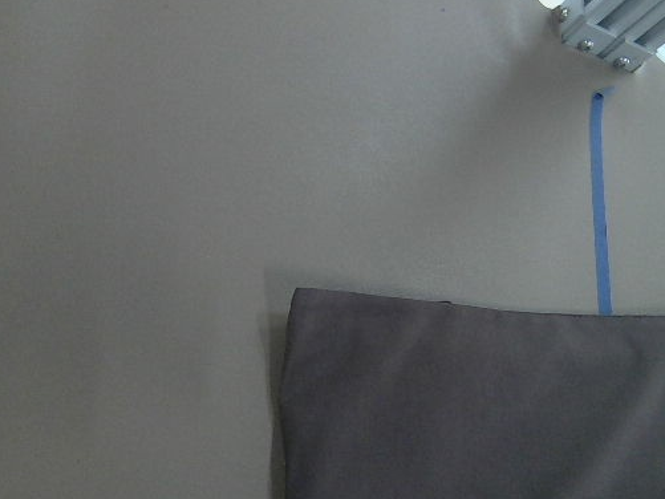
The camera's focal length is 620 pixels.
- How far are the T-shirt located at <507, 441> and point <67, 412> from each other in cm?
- Approx. 20.3 cm.
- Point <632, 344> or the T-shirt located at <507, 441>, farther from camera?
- Point <632, 344>.
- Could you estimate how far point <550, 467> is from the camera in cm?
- Approx. 30.8 cm.
